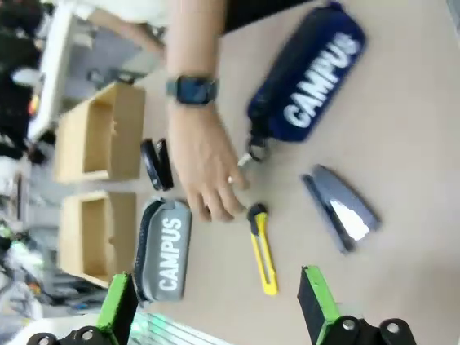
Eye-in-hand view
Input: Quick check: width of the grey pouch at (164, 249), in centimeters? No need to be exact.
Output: Roughly 10 centimeters.
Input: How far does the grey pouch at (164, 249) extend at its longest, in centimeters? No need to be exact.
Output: Maybe 21 centimeters.
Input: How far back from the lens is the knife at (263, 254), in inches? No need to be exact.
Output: It's roughly 18 inches from the lens.
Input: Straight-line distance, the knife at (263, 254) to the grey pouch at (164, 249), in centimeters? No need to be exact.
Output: That's roughly 21 centimeters.
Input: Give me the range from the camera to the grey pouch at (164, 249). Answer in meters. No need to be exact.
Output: About 0.59 meters from the camera.
